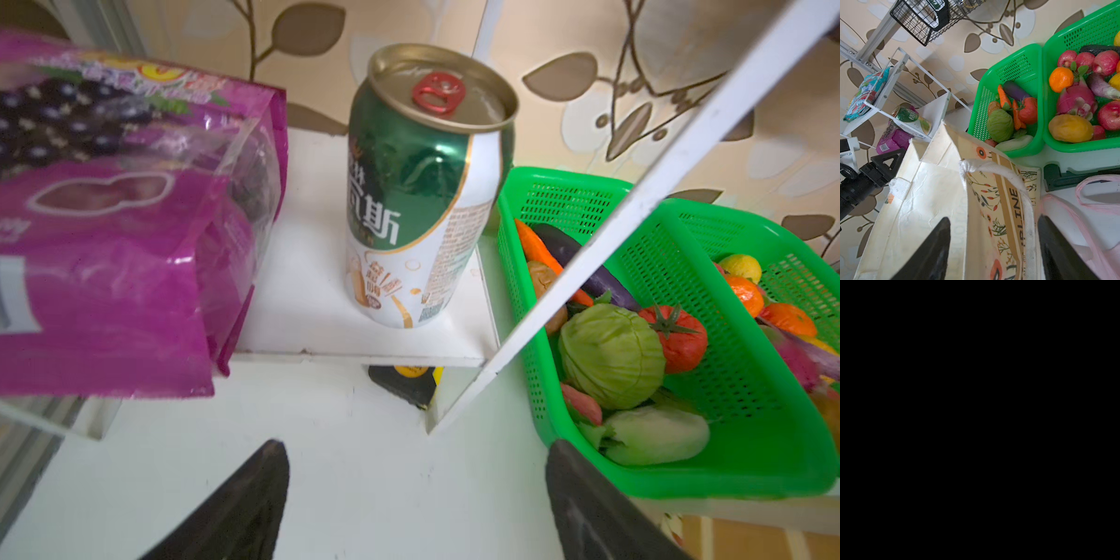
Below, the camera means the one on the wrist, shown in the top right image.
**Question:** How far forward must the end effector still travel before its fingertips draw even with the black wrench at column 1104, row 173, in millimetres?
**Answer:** 197 millimetres

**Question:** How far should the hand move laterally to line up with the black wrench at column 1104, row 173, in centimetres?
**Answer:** 23.4 centimetres to the right

